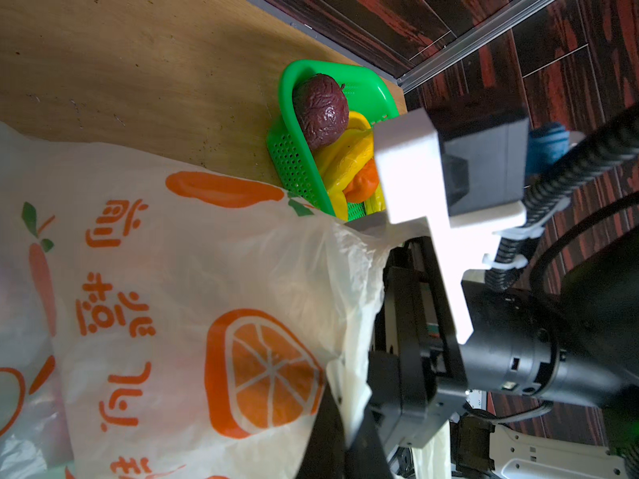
Q1. Say the depth of the surface at 626,312.
A) 0.10 m
B) 0.02 m
C) 0.05 m
D) 0.01 m
A1. A

Q2. Tell me how far into the scene the surface at 261,351 sits, measured from the camera.
A) 0.04 m
B) 0.11 m
C) 0.07 m
A2. B

Q3. How far off is the surface at 315,125 from whoever took this picture?
A) 0.53 m
B) 0.31 m
A3. B

Q4. The surface at 261,351 to the surface at 626,312, how far?
A) 0.21 m
B) 0.10 m
C) 0.15 m
D) 0.07 m
A4. C

Q5. How far away from the viewer does the surface at 499,234 sit?
A) 0.14 m
B) 0.10 m
A5. B

Q6. Is the surface at 477,266 farther from the camera than the surface at 421,208?
A) Yes
B) No
A6. A

Q7. Tell me how far into the scene the surface at 445,395 sits, measured from the camera.
A) 0.19 m
B) 0.06 m
C) 0.10 m
A7. C

Q8. How far does the surface at 477,266 sit from the surface at 499,234? A rough figure will do.
A8. 0.02 m

